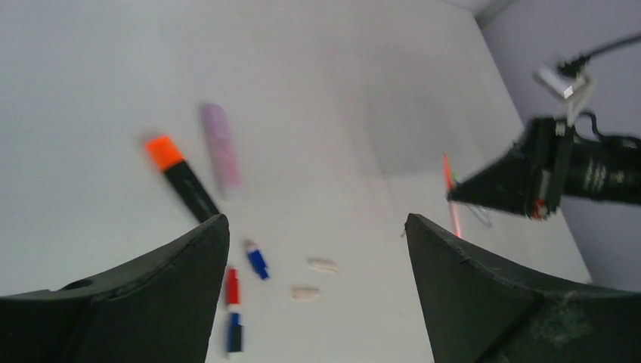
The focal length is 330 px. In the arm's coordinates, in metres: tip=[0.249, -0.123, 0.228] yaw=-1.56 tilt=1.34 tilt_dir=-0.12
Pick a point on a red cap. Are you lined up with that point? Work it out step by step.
Red cap: at (232, 279)
Where the gripper would land if lowered vertically: (217, 280)
Offset right in the image: about 0.013 m
Offset up in the image: about 0.001 m
Image right, in the arm's axes = (cos(yaw), sin(yaw)) = (cos(-1.56), sin(-1.56)) = (0.011, -1.000)
Image up, in the arm's axes = (-sin(yaw), cos(yaw)) = (1.000, 0.011)
Move = offset right * image right + offset up * image up = 0.013 * (0.011, -1.000) + 0.001 * (1.000, 0.011) = (0.001, -0.013) m
Goal = tip + move = (0.249, -0.123) + (0.001, -0.013) = (0.250, -0.136) m
Distance to move = sqrt(0.001^2 + (-0.013)^2) = 0.013 m
Lined up (within 0.02 m)? 0.013 < 0.02, so yes
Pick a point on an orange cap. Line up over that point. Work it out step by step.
Orange cap: at (163, 151)
Where the gripper would land if lowered vertically: (217, 280)
Offset right in the image: about -0.074 m
Offset up in the image: about 0.120 m
Image right, in the arm's axes = (cos(yaw), sin(yaw)) = (cos(-1.56), sin(-1.56)) = (0.011, -1.000)
Image up, in the arm's axes = (-sin(yaw), cos(yaw)) = (1.000, 0.011)
Move = offset right * image right + offset up * image up = -0.074 * (0.011, -1.000) + 0.120 * (1.000, 0.011) = (0.119, 0.075) m
Goal = tip + move = (0.249, -0.123) + (0.119, 0.075) = (0.368, -0.048) m
Distance to move = sqrt(0.119^2 + 0.075^2) = 0.141 m
Already lined up (within 0.02 m)? 0.141 >= 0.02, so no
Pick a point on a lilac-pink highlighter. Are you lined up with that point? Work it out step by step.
Lilac-pink highlighter: at (212, 113)
Where the gripper would land if lowered vertically: (217, 280)
Offset right in the image: about -0.032 m
Offset up in the image: about 0.185 m
Image right, in the arm's axes = (cos(yaw), sin(yaw)) = (cos(-1.56), sin(-1.56)) = (0.011, -1.000)
Image up, in the arm's axes = (-sin(yaw), cos(yaw)) = (1.000, 0.011)
Move = offset right * image right + offset up * image up = -0.032 * (0.011, -1.000) + 0.185 * (1.000, 0.011) = (0.185, 0.034) m
Goal = tip + move = (0.249, -0.123) + (0.185, 0.034) = (0.434, -0.089) m
Distance to move = sqrt(0.185^2 + 0.034^2) = 0.188 m
Lined up (within 0.02 m)? 0.188 >= 0.02, so no
